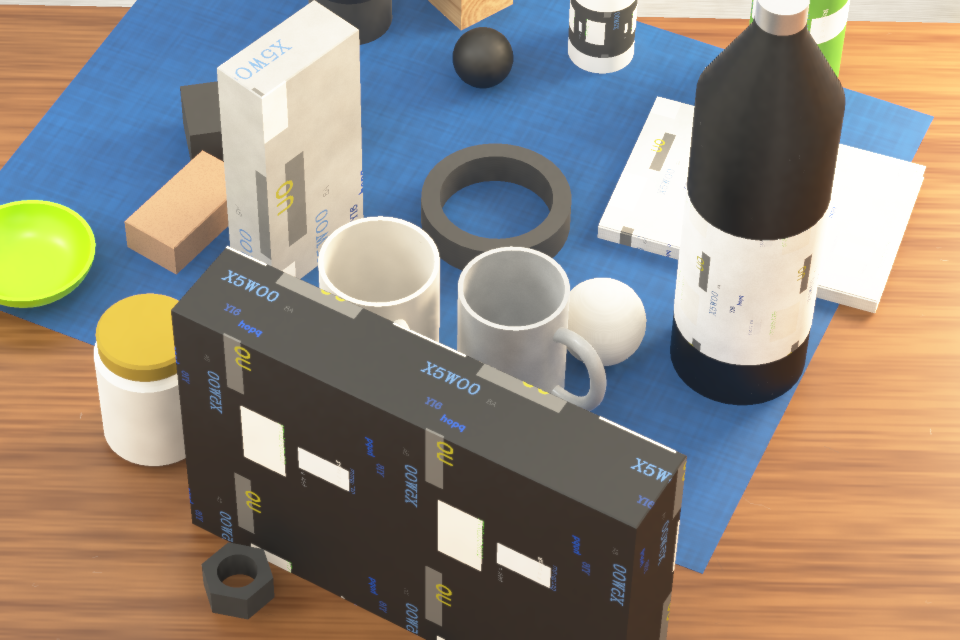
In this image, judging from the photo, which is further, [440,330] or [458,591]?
[440,330]

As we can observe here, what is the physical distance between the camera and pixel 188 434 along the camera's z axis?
1.68m

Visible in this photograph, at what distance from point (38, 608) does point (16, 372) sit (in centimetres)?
18.7

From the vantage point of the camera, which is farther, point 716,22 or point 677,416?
point 716,22

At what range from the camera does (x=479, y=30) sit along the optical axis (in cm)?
198.4

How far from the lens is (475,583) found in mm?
1625

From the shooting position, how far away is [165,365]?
5.609ft

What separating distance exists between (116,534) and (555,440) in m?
0.34

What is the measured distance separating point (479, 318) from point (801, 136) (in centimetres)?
23.1

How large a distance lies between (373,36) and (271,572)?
0.49 m

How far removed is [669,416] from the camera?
5.947ft

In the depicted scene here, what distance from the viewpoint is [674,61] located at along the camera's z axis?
2.03 meters

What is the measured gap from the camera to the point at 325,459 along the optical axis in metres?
1.62

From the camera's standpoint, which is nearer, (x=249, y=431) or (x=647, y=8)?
(x=249, y=431)

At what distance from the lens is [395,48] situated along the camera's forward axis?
203.1 centimetres

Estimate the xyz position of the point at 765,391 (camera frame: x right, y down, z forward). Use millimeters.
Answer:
(182, 45, 1813)

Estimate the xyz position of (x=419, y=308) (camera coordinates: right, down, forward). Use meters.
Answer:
(-0.037, -0.007, 1.751)
